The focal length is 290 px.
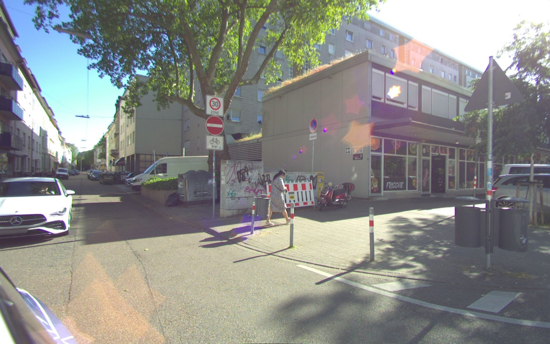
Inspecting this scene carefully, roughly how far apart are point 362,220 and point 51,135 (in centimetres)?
7213

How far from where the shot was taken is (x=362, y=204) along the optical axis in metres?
13.6

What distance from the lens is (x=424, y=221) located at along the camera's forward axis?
9094 millimetres

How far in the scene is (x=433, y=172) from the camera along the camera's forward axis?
17.3 meters

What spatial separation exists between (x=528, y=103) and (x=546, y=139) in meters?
6.88

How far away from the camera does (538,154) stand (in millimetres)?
8782

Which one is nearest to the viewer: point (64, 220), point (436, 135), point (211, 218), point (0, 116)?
point (64, 220)

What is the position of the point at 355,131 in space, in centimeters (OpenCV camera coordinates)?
(435, -199, 1467)

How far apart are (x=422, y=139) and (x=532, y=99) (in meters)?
13.1

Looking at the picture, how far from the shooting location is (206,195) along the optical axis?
13.2 meters

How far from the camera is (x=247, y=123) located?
32.8 metres

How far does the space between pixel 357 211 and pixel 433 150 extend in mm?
9073

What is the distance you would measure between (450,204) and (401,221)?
7.36 meters

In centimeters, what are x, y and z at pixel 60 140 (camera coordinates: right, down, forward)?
(-5811, -821, 7887)

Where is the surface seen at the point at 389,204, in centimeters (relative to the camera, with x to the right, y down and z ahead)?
(574, 156, 1383)

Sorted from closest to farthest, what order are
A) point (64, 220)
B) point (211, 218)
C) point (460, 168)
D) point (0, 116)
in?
1. point (64, 220)
2. point (211, 218)
3. point (460, 168)
4. point (0, 116)

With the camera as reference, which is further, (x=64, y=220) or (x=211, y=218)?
(x=211, y=218)

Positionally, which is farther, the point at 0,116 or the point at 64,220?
the point at 0,116

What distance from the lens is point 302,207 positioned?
10811mm

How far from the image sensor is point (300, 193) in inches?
429

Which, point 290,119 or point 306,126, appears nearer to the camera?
point 306,126

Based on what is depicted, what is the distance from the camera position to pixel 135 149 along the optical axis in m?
37.6

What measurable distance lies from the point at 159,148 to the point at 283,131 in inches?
981
